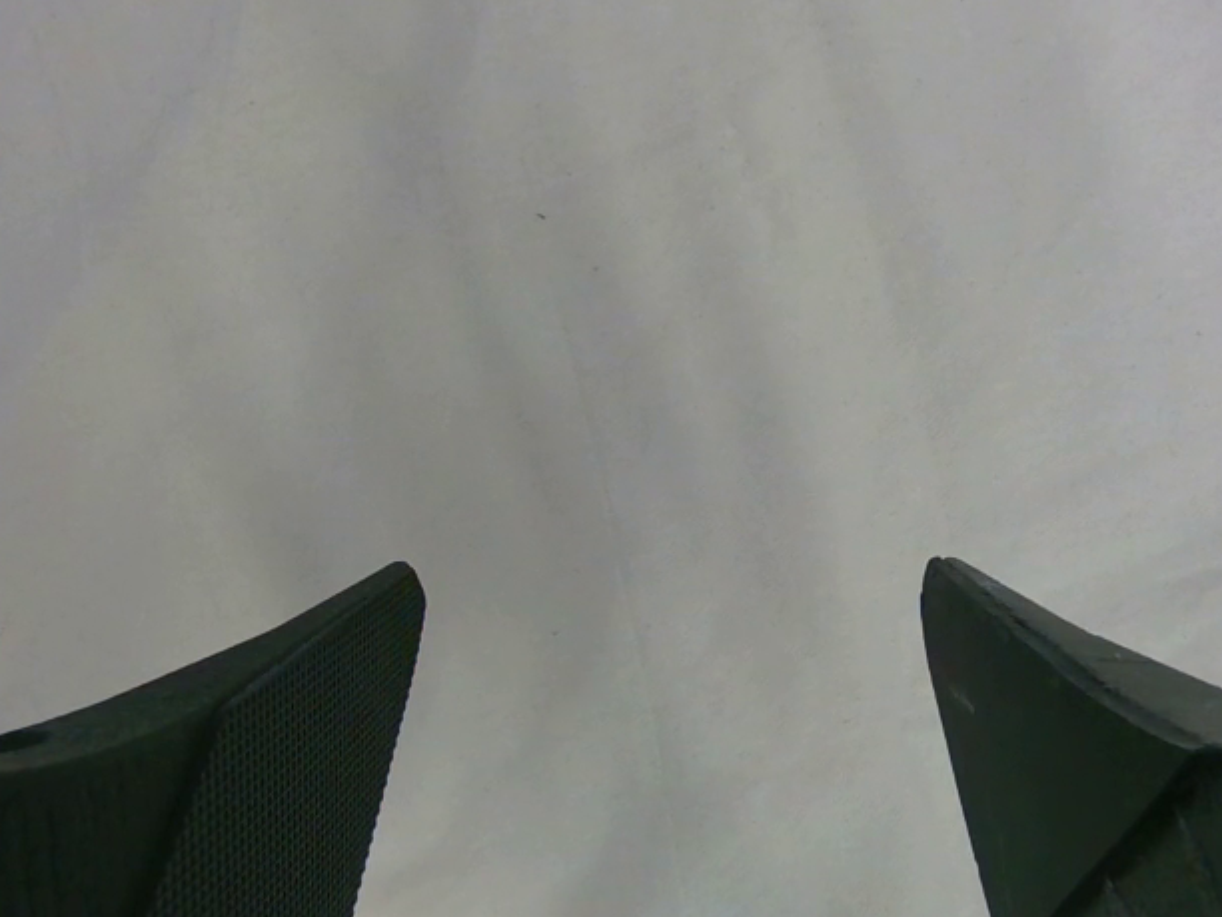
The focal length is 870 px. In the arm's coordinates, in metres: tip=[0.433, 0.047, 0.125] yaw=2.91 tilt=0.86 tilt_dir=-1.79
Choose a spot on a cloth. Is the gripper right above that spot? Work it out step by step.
Cloth: pixel (665, 304)
Where the gripper would land: (678, 533)
Error right in the picture ≈ -0.003 m
Error up in the picture ≈ 0.067 m
Picture right, in the arm's axes = (cos(yaw), sin(yaw)) = (cos(2.91), sin(2.91)) = (-0.973, 0.230)
Picture up, in the arm's axes = (-sin(yaw), cos(yaw)) = (-0.230, -0.973)
Move = error right × picture right + error up × picture up = -0.003 × (-0.973, 0.230) + 0.067 × (-0.230, -0.973) = (-0.012, -0.066) m
Goal = tip + move = (0.433, 0.047) + (-0.012, -0.066) = (0.421, -0.019) m
Distance to move = √((-0.012)² + (-0.066)²) = 0.067 m
Lined up (within 0.02 m)? 0.067 ≥ 0.02, so no
